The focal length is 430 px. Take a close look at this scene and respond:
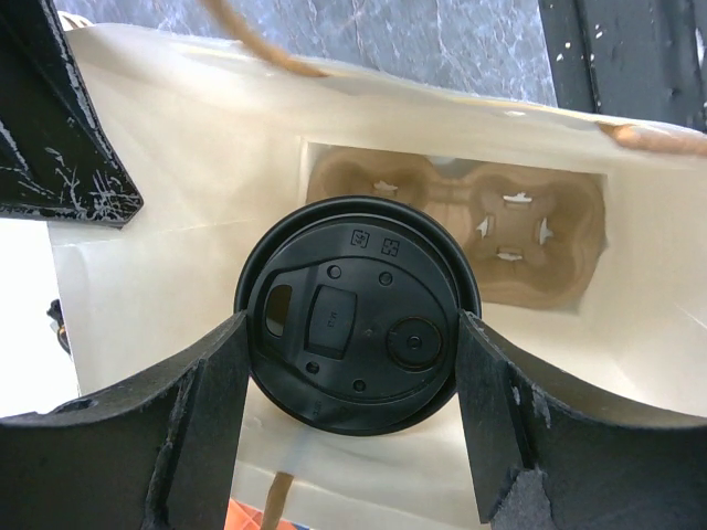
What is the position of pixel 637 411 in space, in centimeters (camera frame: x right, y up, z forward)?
(4.3, -2.3, 6.7)

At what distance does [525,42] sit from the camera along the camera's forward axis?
32.3cm

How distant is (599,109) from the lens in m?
0.314

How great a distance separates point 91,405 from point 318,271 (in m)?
0.079

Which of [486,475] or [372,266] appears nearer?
[486,475]

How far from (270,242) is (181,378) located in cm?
6.8

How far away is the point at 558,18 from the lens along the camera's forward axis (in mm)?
312

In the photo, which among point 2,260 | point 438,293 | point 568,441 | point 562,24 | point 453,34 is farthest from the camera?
point 2,260

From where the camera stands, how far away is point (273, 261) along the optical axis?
0.142m

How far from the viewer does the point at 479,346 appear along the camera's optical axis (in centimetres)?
11.1

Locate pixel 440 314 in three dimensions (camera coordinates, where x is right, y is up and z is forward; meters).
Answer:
(0.026, -0.015, 0.141)

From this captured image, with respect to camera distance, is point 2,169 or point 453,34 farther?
point 453,34

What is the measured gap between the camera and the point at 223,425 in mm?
107

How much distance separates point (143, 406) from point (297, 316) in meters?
0.074

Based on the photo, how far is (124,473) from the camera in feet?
0.206

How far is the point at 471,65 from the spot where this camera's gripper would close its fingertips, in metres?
0.278

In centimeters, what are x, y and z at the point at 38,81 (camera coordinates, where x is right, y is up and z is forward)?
(-7.9, 4.6, 10.6)

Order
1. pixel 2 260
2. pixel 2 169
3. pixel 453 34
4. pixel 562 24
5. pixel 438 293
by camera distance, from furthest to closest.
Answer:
pixel 2 260
pixel 453 34
pixel 562 24
pixel 438 293
pixel 2 169

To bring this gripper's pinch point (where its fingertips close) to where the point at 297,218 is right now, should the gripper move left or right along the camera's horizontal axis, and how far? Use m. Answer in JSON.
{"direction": "left", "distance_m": 0.019}

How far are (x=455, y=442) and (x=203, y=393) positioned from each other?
9.8 cm

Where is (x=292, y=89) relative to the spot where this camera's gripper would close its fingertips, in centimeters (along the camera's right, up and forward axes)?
(-3.2, 10.7, 6.7)

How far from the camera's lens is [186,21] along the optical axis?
443 millimetres

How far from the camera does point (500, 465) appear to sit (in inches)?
3.73

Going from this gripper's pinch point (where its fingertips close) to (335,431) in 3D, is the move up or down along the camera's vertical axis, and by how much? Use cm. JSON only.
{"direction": "down", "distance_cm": 3.7}

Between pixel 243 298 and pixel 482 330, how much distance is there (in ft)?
0.269

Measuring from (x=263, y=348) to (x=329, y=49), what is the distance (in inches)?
12.95
